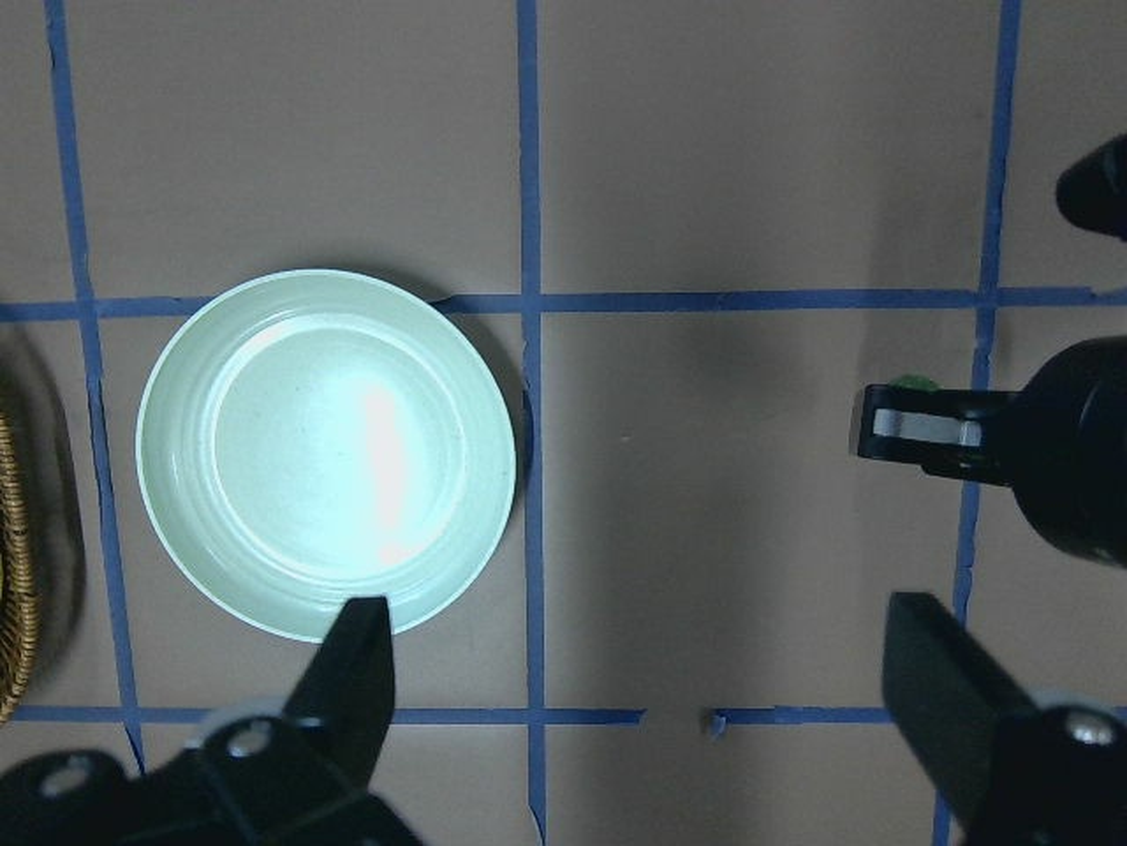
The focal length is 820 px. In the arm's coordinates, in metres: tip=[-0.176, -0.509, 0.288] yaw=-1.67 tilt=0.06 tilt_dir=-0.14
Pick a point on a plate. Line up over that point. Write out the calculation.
Plate: at (326, 457)
Where the gripper would land: (610, 412)
Gap right in the picture ~ -0.153 m
Gap up in the picture ~ -0.021 m
Picture right, in the arm's axes = (cos(yaw), sin(yaw)) = (cos(-1.67), sin(-1.67)) = (-0.099, -0.995)
Picture up, in the arm's axes = (-sin(yaw), cos(yaw)) = (0.995, -0.099)
Move = gap right * picture right + gap up * picture up = -0.153 * (-0.099, -0.995) + (-0.021) * (0.995, -0.099) = (-0.006, 0.154) m
Target = tip + move = (-0.176, -0.509) + (-0.006, 0.154) = (-0.182, -0.355) m
Distance to move = sqrt((-0.006)**2 + 0.154**2) = 0.154 m
Already lined up (within 0.02 m)? 0.154 >= 0.02, so no
